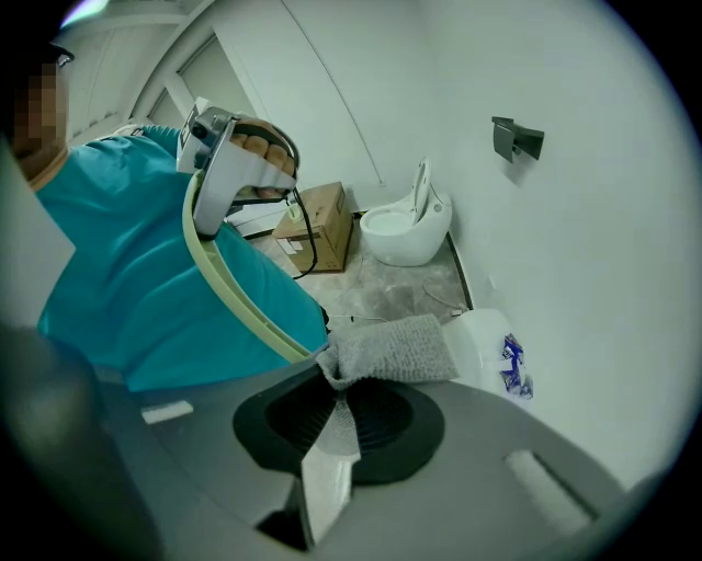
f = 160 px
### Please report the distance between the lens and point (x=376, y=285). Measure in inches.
54.1

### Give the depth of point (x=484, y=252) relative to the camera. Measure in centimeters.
77.9

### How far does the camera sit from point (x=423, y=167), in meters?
0.839

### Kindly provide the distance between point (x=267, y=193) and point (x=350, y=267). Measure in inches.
55.9

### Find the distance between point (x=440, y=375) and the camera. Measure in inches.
2.6

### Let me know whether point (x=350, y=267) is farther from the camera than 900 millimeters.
yes

